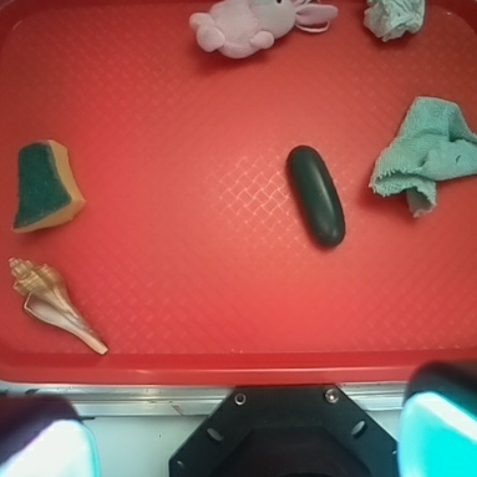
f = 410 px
With y measured upward from the image's bottom edge, which of the seashell or the green sponge comes first when sorting by y descending? -> The green sponge.
Pushing a blind up over this picture from the bottom, which disappears first: the seashell or the green sponge? -> The seashell.
